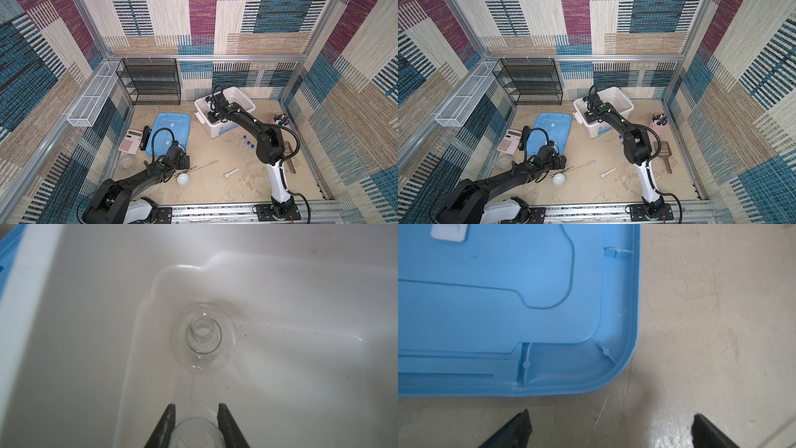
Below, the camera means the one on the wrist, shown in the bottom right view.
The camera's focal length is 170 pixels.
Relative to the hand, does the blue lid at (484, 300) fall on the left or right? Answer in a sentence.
Relative to the gripper, the blue lid at (484, 300) is on the left.
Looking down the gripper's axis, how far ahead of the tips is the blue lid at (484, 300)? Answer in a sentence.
The along-axis distance from the fingertips to the blue lid at (484, 300) works out to 0.041 m.
